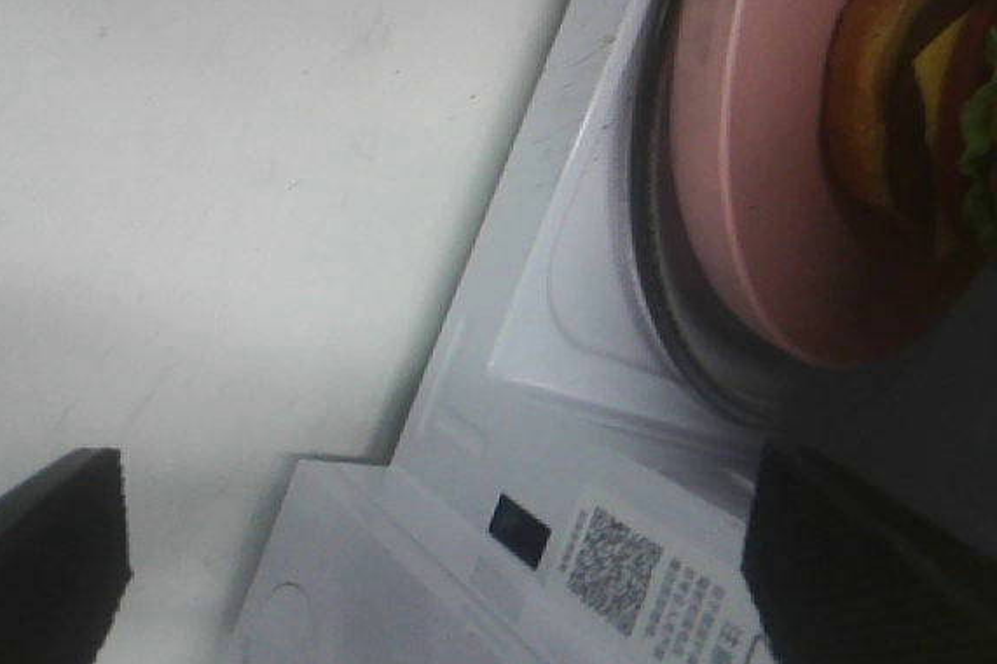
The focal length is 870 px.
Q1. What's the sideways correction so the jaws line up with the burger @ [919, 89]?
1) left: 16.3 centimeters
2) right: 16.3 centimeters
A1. 2

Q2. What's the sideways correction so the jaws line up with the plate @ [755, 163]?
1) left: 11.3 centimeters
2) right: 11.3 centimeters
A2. 2

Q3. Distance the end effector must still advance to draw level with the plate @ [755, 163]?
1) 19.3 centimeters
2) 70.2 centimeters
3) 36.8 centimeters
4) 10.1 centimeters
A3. 1

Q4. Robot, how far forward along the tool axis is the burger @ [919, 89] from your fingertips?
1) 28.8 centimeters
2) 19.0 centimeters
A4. 2

